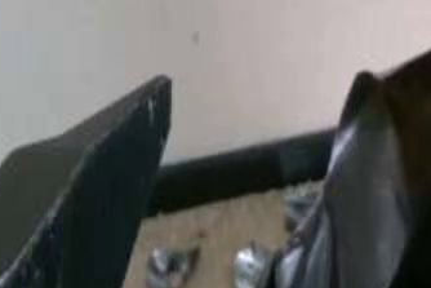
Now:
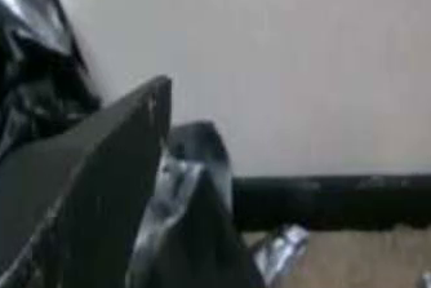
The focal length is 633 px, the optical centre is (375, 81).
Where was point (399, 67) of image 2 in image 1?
[105, 82]
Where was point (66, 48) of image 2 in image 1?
out of view
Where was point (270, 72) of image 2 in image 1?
out of view
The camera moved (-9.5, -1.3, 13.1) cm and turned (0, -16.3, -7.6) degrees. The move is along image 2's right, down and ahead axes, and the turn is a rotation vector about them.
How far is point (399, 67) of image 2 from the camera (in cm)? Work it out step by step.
Same point in image 1: (105, 82)
Lens distortion: small
With the camera's turn undone = (105, 82) rotated by (0, 16.3, 7.6) degrees = (301, 60)
Disparity in x = 301 − 399 = -98 px
Pixels from centre = 301 − 375 = -74 px
Depth = (focal length × move right − pixels from centre × move ahead) ÷ disparity = (633 × (-9.5) − (-74) × 13.1) ÷ (-98) = (-6013.5 − (-969.4)) ÷ (-98) = -5044.1 ÷ (-98) = 51.5 cm
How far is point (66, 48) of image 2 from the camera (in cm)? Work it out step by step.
Same point in image 1: out of view, so can't triangulate
Depth by eye ≈ 49.8 cm
